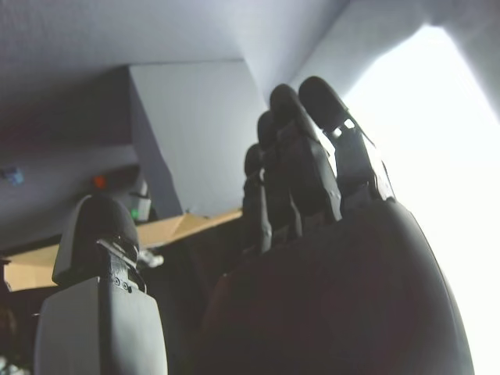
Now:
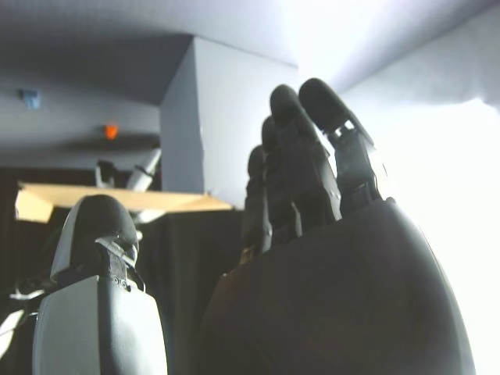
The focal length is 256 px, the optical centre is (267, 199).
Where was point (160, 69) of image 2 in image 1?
[113, 107]
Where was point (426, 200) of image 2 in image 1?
[413, 149]
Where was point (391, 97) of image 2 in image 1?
[347, 57]
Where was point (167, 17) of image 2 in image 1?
[95, 57]
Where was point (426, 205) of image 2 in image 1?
[414, 153]
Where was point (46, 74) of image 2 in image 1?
[13, 148]
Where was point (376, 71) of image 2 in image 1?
[325, 36]
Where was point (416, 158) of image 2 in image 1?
[390, 110]
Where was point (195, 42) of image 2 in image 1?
[131, 71]
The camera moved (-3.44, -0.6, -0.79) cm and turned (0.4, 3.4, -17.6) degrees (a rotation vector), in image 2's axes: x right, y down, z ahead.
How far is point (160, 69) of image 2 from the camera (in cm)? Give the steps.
Same point in image 1: (113, 107)
Lens distortion: small
With the camera's turn undone = (113, 107) rotated by (-0.4, -3.4, 17.6) degrees = (129, 60)
Shift in x = 129 - 160 = -31 px
Pixels from centre = 129 - 267 = -138 px
Depth = (focal length * move right - pixels from centre * move ahead) / shift = (256 * (-3.44) - (-138) * (-0.79)) / (-31) = (-880.64 - 109.02) / (-31) = -989.66 / (-31) = 31.9 cm
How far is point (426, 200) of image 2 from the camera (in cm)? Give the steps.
Same point in image 1: (413, 149)
Lens distortion: small
With the camera's turn undone = (413, 149) rotated by (-0.4, -3.4, 17.6) degrees = (401, 195)
Shift in x = 401 - 426 = -25 px
Pixels from centre = 401 - 267 = 134 px
Depth = (focal length * move right - pixels from centre * move ahead) / shift = (256 * (-3.44) - 134 * (-0.79)) / (-25) = (-880.64 - (-105.86)) / (-25) = -774.78 / (-25) = 31.0 cm
